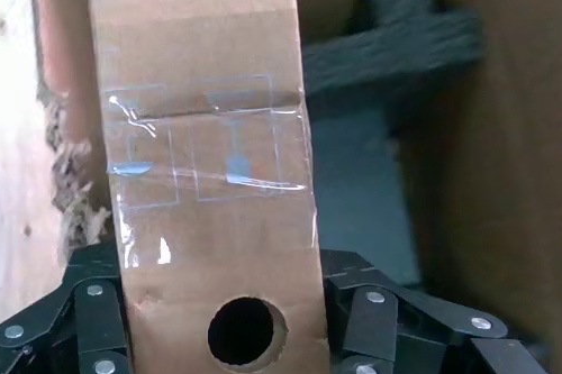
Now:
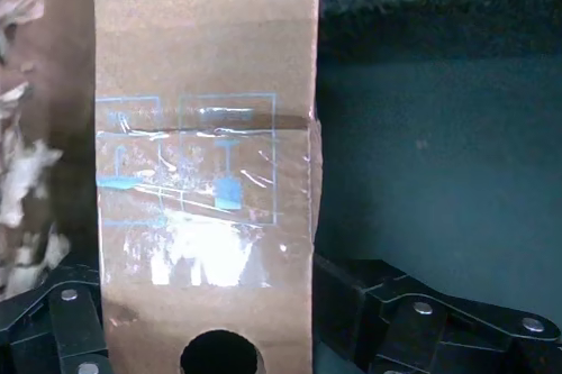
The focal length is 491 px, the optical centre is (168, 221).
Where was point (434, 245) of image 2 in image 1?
hidden
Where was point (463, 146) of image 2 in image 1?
hidden
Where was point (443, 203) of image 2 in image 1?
hidden
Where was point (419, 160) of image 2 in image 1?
hidden
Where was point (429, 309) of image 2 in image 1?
on the gripper
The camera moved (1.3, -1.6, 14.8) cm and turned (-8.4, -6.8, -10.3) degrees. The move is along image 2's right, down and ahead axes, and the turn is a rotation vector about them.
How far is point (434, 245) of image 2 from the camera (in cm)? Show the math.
Match in image 1: hidden, so can't triangulate
Depth by eye ≈ 26.8 cm
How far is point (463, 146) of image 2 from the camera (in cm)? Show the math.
Match in image 1: hidden, so can't triangulate
Depth by eye ≈ 25.7 cm
